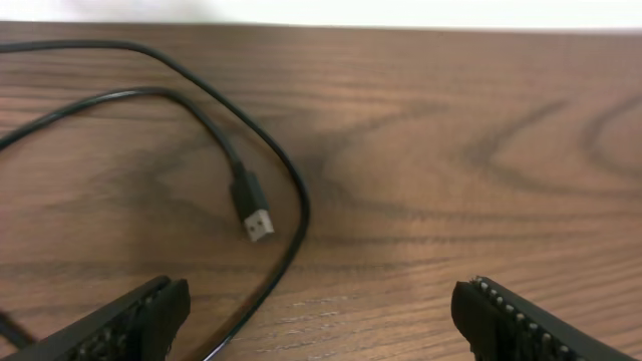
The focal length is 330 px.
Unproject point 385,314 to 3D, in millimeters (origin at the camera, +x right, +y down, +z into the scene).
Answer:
(33, 70, 169)

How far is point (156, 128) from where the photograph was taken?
6.81 inches

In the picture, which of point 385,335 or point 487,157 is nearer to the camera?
point 385,335

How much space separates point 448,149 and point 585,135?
0.393 feet

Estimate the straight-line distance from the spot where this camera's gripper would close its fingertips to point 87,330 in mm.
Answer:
56

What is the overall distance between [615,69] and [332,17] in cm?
24.9

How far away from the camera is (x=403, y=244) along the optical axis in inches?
7.23

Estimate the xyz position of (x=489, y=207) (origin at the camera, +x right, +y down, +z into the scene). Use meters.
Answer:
(0.104, 0.016, 0.203)

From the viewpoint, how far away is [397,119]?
0.208 metres

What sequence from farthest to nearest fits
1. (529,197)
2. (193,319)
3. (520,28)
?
(520,28), (529,197), (193,319)

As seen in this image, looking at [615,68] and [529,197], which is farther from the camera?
[615,68]

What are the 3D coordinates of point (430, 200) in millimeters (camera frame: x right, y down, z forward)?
(65, 12, 196)

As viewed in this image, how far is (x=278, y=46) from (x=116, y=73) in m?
0.093

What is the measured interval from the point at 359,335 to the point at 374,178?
8.5cm

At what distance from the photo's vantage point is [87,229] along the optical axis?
152mm

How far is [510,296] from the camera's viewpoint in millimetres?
77

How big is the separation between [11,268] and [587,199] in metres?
0.330

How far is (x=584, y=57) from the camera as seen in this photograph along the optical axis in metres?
0.269

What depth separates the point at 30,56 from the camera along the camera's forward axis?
0.170m

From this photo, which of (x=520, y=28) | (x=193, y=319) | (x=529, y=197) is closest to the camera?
(x=193, y=319)

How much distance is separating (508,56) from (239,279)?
250 mm

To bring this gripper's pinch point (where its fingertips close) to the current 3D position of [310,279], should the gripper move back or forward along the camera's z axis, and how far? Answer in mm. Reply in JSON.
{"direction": "forward", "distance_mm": 72}

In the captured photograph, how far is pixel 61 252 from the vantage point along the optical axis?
14.6 cm

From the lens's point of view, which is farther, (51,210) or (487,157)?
(487,157)

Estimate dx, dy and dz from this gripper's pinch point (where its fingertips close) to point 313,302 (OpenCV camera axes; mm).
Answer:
(-4, 27, 68)

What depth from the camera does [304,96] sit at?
19.9 cm

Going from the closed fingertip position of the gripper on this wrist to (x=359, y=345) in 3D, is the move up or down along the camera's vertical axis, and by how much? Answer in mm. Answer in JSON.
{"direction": "down", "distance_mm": 48}
